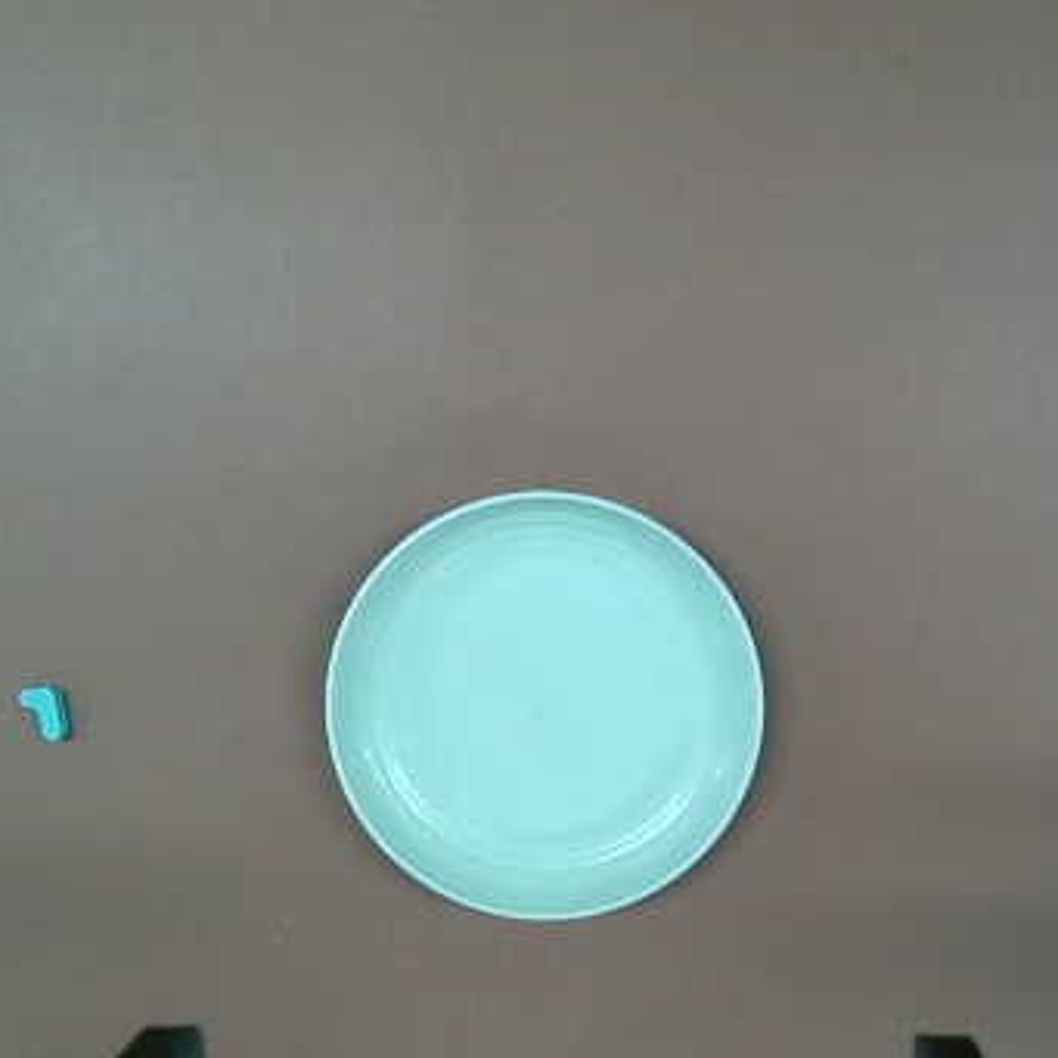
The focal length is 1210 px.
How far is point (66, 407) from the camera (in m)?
0.549
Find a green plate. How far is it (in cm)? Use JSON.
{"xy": [544, 705], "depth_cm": 56.5}
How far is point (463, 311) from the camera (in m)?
0.547
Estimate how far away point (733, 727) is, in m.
0.554
